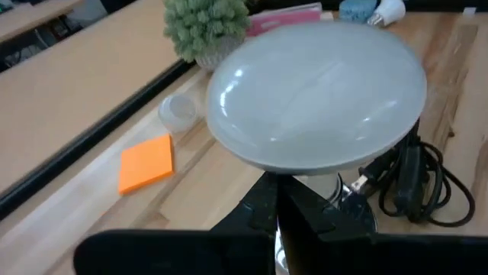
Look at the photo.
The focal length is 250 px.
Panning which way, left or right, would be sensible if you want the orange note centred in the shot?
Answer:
left
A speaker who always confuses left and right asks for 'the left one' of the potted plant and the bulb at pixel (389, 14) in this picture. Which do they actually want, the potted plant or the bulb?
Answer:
the bulb
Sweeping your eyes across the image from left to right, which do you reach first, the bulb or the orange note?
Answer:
the orange note
